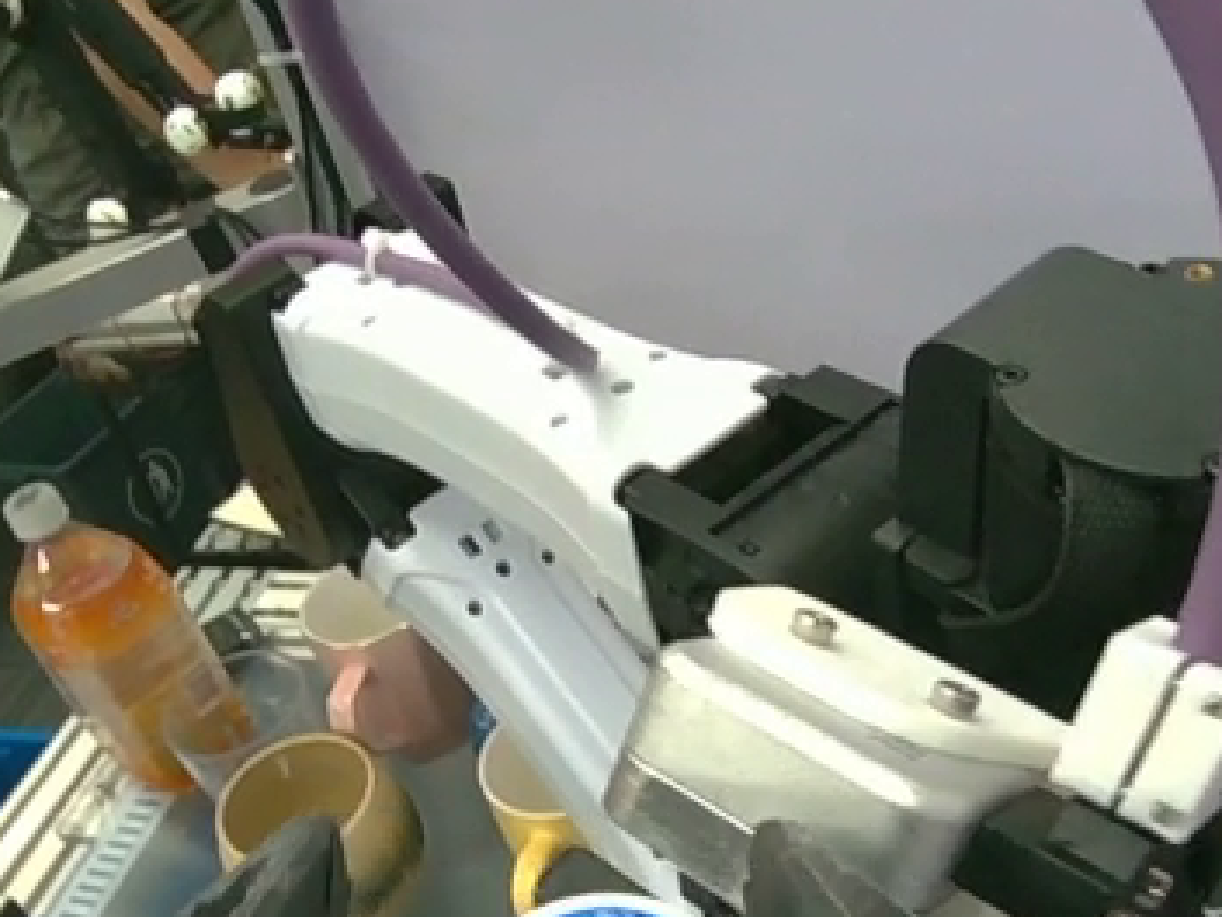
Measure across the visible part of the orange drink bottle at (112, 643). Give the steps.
True size ≈ 8.8 cm
Opposite edges: (55, 687), (177, 595)
Size in the image = √((177 - 55)² + (687 - 595)²) = 153 px
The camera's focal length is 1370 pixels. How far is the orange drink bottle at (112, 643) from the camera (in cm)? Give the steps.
Depth = focal length · true size / size in the image = 1370 · 8.8 / 153 = 78.8 cm
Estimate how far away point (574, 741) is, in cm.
48.3
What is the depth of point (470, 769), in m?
0.78
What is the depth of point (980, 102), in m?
0.57
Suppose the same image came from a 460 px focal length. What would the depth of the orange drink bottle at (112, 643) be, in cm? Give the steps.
Depth = focal length · true size / size in the image = 460 · 8.8 / 153 = 26.5 cm
